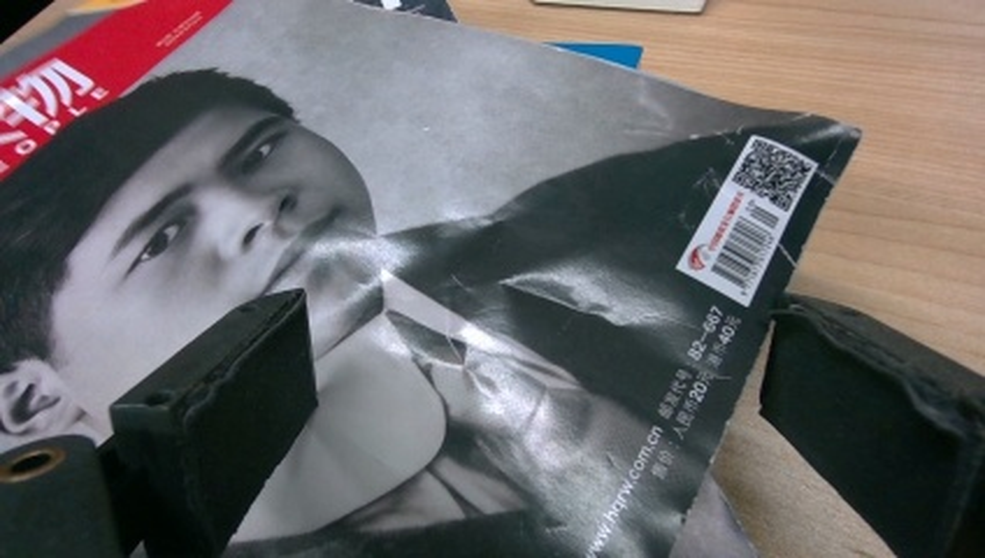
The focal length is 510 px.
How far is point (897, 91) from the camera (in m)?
0.17
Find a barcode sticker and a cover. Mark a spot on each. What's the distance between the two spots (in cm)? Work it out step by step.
Barcode sticker: at (730, 249), depth ≈ 9.8 cm
Cover: at (530, 215), depth ≈ 11.2 cm
Difference across the image ≈ 3.9 cm
Depth difference = 11.2 - 9.8 = 1.4 cm
Total distance = √(difference across the image² + depth difference²) = √(3.9² + 1.4²) = 4.1 cm
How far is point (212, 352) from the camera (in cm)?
6.7
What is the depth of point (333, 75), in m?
0.15
